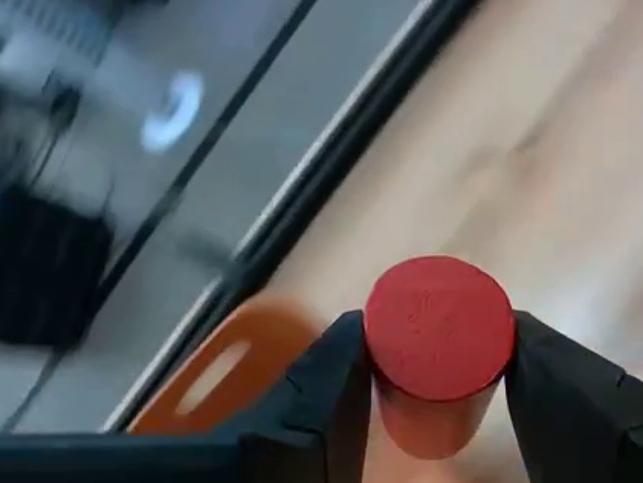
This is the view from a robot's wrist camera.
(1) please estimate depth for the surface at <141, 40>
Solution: 2.36 meters
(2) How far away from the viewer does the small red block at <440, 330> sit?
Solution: 0.09 meters
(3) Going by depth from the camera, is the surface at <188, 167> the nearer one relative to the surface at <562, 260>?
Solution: nope
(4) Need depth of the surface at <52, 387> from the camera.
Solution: 1.87 meters
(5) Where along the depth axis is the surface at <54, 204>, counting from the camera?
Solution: 1.84 meters
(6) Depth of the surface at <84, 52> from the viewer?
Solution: 1.73 meters
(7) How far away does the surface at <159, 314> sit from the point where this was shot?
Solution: 1.70 meters
